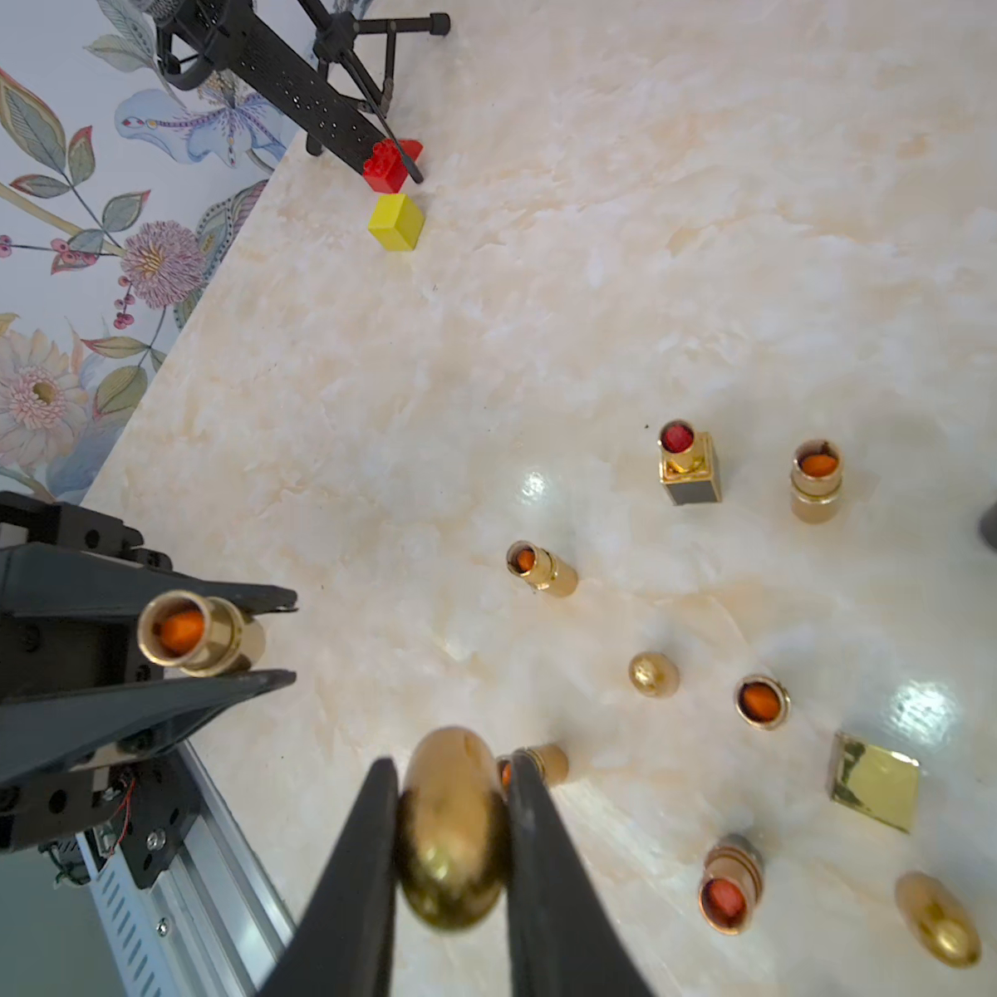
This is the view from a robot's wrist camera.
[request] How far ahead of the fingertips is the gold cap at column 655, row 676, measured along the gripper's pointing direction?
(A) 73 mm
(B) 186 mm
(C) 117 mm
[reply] C
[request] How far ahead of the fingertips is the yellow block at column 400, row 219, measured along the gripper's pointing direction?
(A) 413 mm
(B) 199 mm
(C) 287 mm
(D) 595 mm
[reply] A
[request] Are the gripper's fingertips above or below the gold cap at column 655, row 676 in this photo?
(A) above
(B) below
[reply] B
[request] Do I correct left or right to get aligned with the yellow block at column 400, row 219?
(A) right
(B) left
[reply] B
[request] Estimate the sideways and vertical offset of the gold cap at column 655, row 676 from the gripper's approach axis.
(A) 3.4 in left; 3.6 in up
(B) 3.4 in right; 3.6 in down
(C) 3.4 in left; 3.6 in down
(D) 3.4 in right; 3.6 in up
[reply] B
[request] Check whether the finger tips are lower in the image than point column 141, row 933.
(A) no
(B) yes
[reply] A
